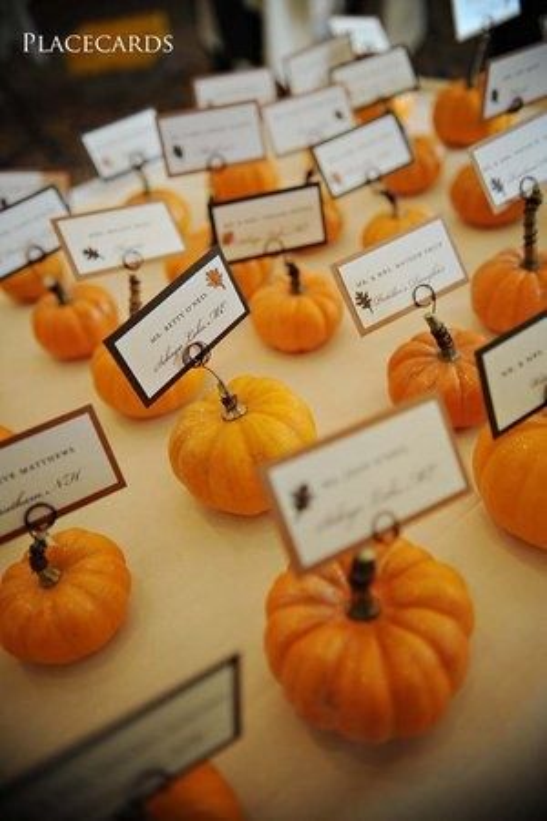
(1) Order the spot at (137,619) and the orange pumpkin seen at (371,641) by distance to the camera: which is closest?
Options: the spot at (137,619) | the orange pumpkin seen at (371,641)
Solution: the orange pumpkin seen at (371,641)
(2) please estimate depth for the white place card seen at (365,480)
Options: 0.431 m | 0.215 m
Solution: 0.431 m
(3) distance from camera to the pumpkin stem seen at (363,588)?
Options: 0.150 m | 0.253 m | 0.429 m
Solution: 0.429 m
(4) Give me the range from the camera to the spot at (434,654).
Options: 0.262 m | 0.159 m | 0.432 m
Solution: 0.432 m
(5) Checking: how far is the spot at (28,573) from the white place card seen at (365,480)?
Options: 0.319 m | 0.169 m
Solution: 0.169 m
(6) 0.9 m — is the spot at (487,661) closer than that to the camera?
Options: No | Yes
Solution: Yes
